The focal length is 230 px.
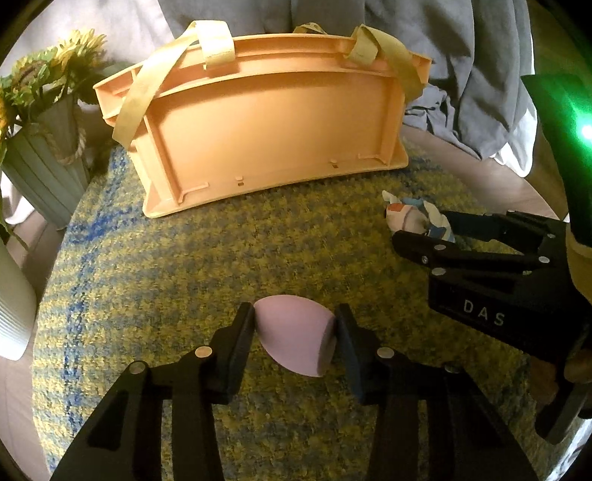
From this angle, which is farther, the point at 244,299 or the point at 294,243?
the point at 294,243

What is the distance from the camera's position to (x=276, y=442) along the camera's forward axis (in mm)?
85

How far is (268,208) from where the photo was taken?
19.8cm

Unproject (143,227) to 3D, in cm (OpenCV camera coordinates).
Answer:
(-14.4, -1.4, 18.6)

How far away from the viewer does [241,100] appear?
0.479 ft

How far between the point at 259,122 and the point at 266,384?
7.16 inches

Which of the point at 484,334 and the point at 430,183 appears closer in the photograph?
the point at 484,334

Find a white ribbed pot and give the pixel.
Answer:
(11, 307)

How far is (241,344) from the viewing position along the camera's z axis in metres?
0.083

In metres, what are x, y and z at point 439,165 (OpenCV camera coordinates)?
(0.197, -0.106, 0.264)

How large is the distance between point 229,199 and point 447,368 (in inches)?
8.03

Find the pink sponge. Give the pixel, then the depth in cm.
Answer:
(293, 339), 9.5 cm

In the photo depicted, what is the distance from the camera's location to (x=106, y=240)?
176mm

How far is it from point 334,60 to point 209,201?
0.158 meters

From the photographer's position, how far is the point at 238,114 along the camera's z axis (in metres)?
0.155

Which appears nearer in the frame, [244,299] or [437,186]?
[244,299]

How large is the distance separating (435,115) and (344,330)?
0.481m

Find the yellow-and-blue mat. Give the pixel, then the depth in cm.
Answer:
(184, 265), 15.9 cm

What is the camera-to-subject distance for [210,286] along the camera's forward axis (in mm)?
148

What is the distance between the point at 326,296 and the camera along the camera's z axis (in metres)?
0.145
